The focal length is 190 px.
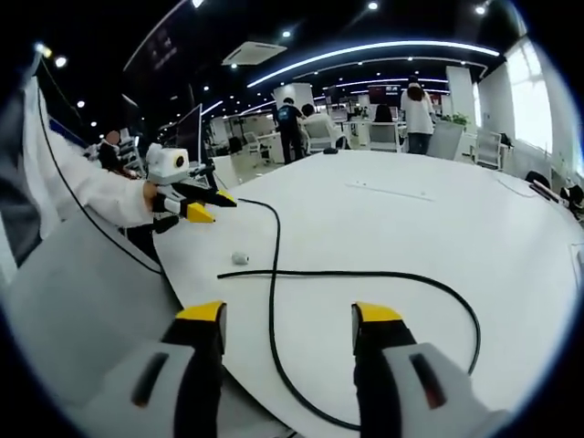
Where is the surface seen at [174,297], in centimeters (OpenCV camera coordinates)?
(-24.3, 16.0, 32.3)

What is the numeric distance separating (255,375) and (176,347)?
0.170 metres

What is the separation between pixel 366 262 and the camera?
0.301 meters

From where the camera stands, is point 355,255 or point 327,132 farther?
point 327,132

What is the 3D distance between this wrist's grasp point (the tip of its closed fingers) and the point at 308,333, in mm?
119

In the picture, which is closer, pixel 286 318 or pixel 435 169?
pixel 286 318

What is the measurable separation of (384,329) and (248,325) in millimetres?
213

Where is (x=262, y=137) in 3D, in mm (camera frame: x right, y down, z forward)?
(-707, -1988, 4287)

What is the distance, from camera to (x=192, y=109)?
0.663m

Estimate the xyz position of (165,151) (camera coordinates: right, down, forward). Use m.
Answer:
(-0.226, -0.124, 0.275)

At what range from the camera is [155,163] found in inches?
10.79

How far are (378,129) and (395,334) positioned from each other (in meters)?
2.458

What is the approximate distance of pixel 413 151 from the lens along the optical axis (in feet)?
6.697

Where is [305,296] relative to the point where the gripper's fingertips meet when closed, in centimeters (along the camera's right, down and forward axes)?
(1.6, 5.0, 14.1)

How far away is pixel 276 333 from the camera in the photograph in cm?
21.8

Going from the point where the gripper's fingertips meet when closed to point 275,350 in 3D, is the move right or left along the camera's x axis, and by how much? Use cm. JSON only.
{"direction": "left", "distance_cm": 2.4}

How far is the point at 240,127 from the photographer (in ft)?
16.879

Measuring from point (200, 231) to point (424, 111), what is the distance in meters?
2.648

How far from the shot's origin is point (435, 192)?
0.466 metres

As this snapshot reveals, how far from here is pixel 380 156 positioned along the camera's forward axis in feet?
2.984

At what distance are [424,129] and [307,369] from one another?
2.649 m

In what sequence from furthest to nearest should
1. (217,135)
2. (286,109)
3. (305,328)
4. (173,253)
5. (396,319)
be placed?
(217,135)
(286,109)
(173,253)
(305,328)
(396,319)

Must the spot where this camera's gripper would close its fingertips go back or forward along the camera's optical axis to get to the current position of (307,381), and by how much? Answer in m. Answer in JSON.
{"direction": "forward", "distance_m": 0.028}

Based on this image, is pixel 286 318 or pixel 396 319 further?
pixel 286 318

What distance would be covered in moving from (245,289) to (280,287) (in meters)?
0.059

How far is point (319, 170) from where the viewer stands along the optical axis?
81.9 cm

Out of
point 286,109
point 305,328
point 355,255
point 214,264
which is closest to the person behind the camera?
point 305,328
